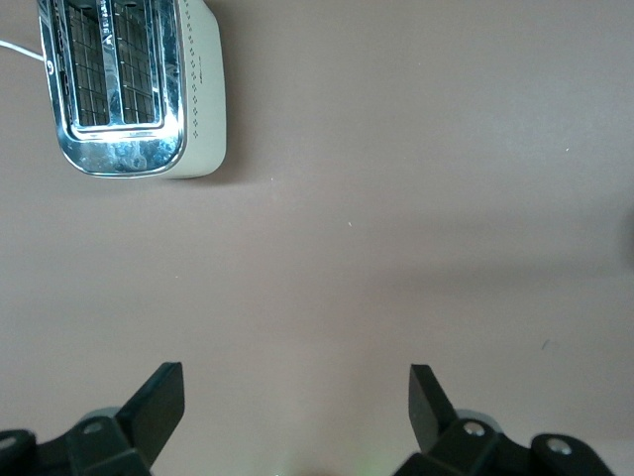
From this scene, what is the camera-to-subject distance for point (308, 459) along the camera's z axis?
0.664 metres

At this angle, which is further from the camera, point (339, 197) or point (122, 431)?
point (339, 197)

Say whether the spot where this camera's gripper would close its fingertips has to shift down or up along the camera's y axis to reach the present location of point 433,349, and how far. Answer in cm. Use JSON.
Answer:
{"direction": "down", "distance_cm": 11.2}

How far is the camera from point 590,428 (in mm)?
628

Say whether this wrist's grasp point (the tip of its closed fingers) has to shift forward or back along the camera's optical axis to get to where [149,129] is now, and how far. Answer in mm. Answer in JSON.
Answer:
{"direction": "forward", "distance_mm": 266}

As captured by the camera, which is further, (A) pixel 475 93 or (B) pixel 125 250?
(B) pixel 125 250

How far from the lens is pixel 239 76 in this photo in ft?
1.882

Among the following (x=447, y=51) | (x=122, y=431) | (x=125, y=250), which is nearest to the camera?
(x=122, y=431)

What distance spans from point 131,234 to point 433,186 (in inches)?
19.12

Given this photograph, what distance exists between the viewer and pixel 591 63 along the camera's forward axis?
1.786 ft

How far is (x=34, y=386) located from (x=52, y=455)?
0.742 m

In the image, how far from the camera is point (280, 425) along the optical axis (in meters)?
0.658

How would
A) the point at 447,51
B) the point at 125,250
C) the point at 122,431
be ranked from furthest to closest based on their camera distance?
the point at 125,250 → the point at 447,51 → the point at 122,431

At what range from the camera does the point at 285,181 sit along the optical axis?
1.948 feet

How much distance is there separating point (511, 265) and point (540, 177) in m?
0.139

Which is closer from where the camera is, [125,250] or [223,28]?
[223,28]

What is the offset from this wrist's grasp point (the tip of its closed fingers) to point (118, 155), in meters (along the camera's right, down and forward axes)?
(-0.222, -0.163, 0.275)

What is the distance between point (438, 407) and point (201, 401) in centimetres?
63.3

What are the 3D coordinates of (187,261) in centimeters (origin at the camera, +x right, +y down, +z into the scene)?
(-21.5, 3.1, 62.2)

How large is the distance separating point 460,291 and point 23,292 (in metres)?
0.727

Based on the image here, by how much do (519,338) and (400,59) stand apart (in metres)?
0.470

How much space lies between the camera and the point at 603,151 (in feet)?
1.842

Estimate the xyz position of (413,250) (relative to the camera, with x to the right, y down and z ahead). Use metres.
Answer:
(0.146, 0.013, 0.599)

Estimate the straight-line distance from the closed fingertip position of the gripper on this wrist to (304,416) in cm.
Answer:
54.1

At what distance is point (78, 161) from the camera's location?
44.4cm

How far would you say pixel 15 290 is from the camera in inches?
25.44

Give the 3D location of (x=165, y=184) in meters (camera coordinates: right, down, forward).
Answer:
(-0.244, -0.091, 0.606)
